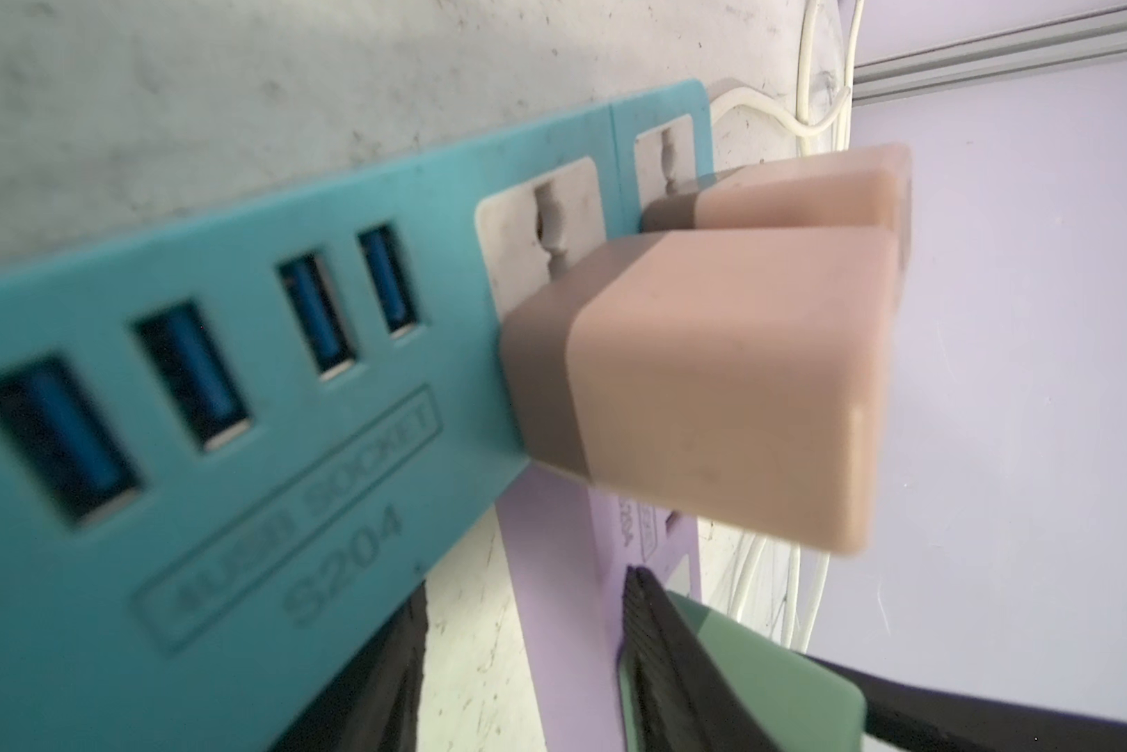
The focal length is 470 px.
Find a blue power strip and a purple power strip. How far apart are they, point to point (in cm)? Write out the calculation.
Blue power strip: pixel (197, 436), depth ~ 4.4 cm
Purple power strip: pixel (573, 643), depth ~ 11.6 cm
Difference in the image plane ~ 7.6 cm
Depth difference = 11.6 - 4.4 = 7.2 cm
Total distance = sqrt(difference in the image plane**2 + depth difference**2) = sqrt(7.6**2 + 7.2**2) = 10.5 cm
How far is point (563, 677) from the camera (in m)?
0.126
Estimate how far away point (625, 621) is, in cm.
9.5
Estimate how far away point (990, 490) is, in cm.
45.8
